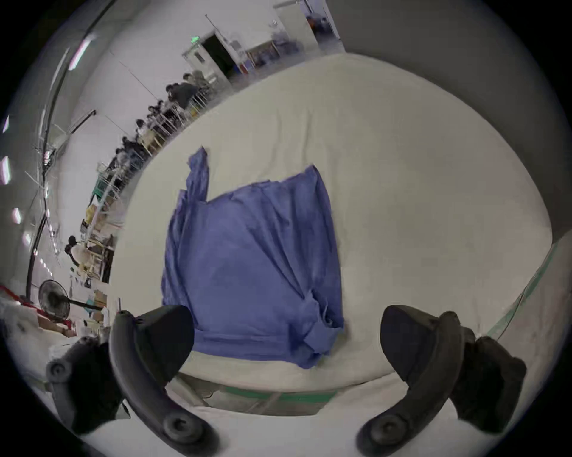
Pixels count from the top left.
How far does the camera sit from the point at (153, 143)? The point at (153, 143) has a depth from the camera of 383.5 centimeters.
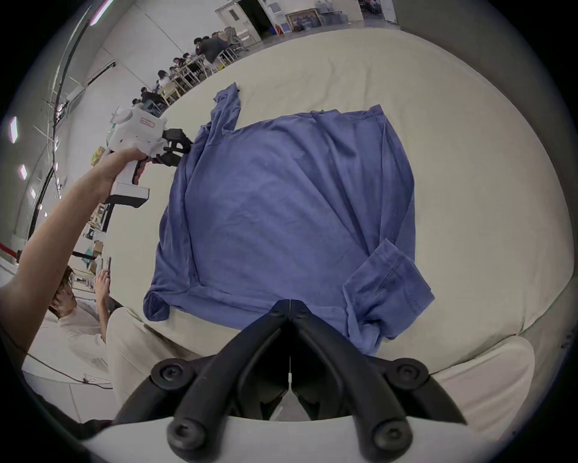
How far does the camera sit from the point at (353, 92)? The point at (353, 92) has a depth from the camera of 25.5 centimeters.
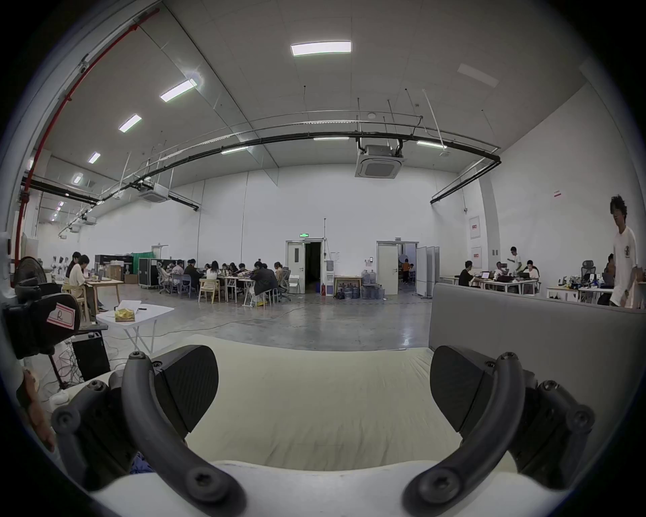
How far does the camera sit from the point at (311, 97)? The point at (311, 97) has a depth from the camera of 368.6 centimeters.
